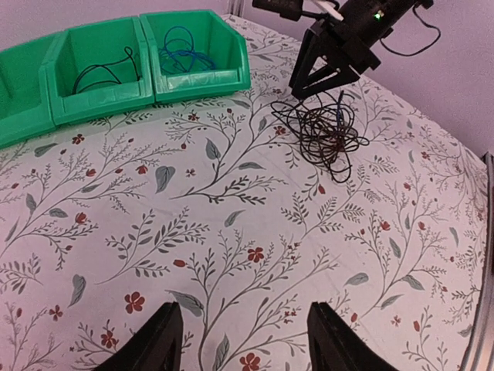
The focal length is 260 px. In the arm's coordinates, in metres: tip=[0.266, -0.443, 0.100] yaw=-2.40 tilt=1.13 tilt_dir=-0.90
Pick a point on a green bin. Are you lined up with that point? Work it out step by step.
Green bin: pixel (217, 40)
Going straight down, the gripper lands at: (224, 336)
Offset right in the image ~ -0.037 m
Offset up in the image ~ 0.374 m
Image right, in the arm's axes = (cos(yaw), sin(yaw)) = (cos(-2.40), sin(-2.40)) = (-0.737, -0.675)
Image up, in the arm's axes = (-sin(yaw), cos(yaw)) = (0.675, -0.737)
Move = offset right * image right + offset up * image up = -0.037 * (-0.737, -0.675) + 0.374 * (0.675, -0.737) = (0.280, -0.251) m
Goal = tip + move = (0.266, -0.443) + (0.280, -0.251) = (0.546, -0.694) m
Distance to move = sqrt(0.280**2 + (-0.251)**2) = 0.376 m
Lined up (within 0.02 m)? 0.376 >= 0.02, so no
